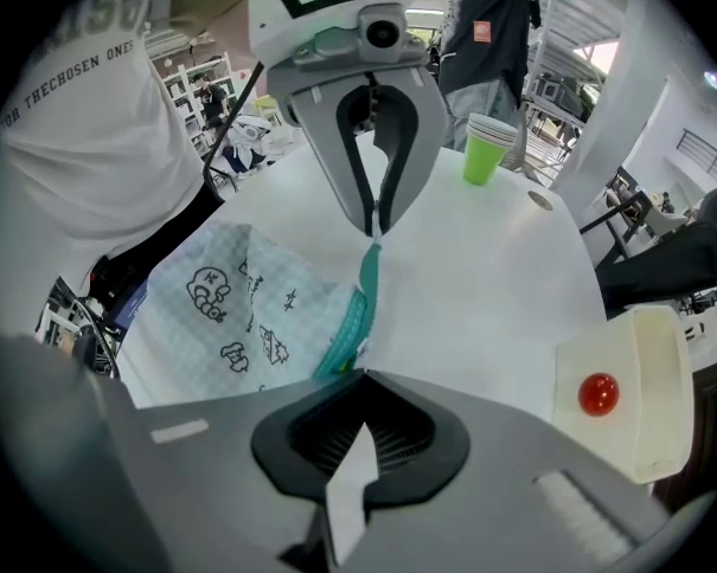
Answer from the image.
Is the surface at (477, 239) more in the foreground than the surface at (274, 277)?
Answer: Nope.
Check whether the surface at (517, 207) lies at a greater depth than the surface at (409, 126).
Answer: Yep.
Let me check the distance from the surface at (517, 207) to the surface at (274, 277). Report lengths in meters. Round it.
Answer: 0.35 m.
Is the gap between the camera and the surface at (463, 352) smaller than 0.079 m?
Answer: Nope.
